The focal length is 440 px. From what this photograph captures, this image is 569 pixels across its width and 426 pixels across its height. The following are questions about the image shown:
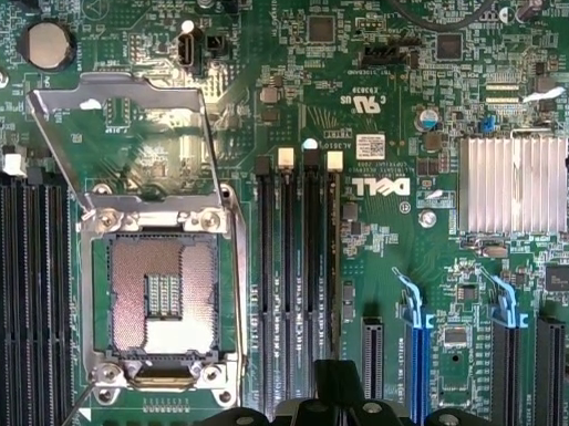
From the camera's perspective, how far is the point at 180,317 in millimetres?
205

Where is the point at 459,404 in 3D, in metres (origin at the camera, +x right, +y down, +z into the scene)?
(0.083, 0.091, 0.203)

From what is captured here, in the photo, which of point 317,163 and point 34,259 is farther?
point 34,259

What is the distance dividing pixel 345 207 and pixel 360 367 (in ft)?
0.25

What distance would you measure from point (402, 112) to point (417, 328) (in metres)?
0.10

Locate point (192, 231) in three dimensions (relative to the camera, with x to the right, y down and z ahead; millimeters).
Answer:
(-42, 9, 202)

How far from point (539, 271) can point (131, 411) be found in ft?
0.67

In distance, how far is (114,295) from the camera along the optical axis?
206mm

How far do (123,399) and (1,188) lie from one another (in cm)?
11.3

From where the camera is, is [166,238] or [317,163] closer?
[317,163]

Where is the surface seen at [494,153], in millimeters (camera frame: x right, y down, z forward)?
(92, -26, 187)

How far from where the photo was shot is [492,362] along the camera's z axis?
20.2 centimetres

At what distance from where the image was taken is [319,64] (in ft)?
0.65

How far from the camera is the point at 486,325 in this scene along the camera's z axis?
0.20m

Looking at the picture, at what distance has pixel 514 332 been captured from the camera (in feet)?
0.62

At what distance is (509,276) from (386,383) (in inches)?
3.02

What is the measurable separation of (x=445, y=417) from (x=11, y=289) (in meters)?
0.20

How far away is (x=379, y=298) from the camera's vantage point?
7.96 inches

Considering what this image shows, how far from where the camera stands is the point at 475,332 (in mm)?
201

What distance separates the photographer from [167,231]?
202mm
